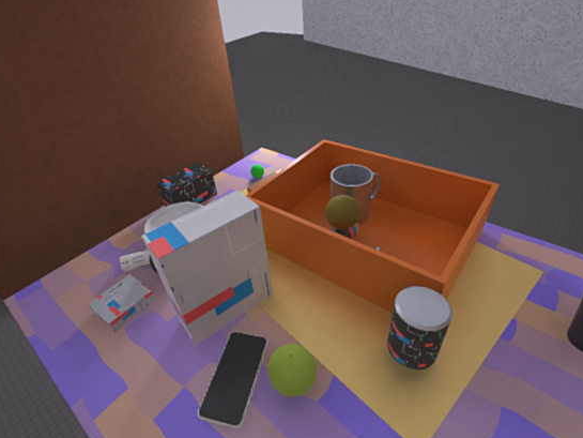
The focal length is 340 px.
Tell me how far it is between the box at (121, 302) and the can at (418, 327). 51.0 centimetres
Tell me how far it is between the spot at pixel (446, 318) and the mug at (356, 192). 33.0 centimetres
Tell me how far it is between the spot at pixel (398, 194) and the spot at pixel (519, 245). 25.9 centimetres
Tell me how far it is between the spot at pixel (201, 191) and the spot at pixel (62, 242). 36.9 centimetres
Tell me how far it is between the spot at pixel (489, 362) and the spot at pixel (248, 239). 40.8 centimetres
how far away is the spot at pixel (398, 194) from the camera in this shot 81.2 centimetres
